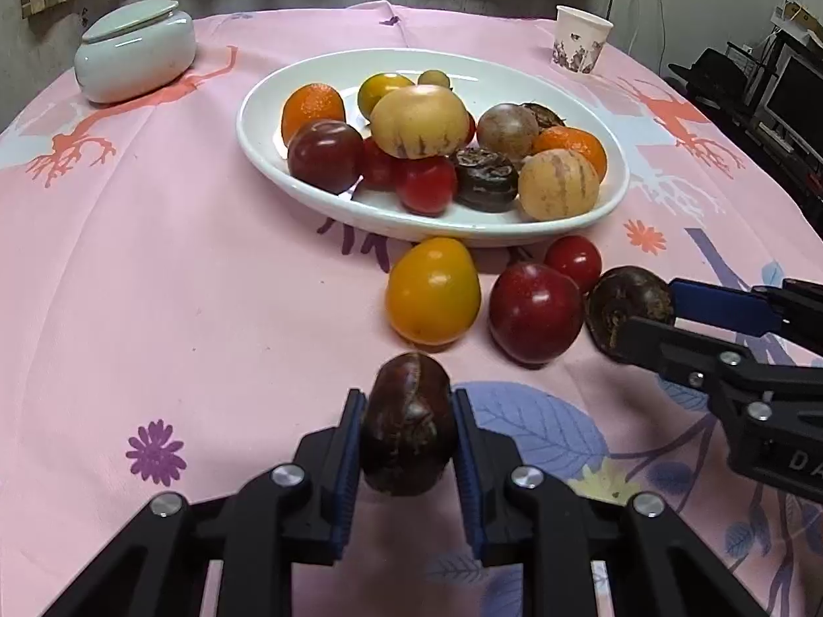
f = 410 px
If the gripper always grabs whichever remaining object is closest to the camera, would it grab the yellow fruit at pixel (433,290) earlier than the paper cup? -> yes
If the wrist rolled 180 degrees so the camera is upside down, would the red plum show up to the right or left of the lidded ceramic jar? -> left
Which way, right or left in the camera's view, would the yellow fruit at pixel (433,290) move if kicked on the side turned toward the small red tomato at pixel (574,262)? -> left
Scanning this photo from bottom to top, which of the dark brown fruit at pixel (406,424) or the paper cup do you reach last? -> the paper cup
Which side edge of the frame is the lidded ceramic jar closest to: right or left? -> left
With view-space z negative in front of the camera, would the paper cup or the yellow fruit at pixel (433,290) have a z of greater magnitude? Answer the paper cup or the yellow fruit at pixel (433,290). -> the paper cup
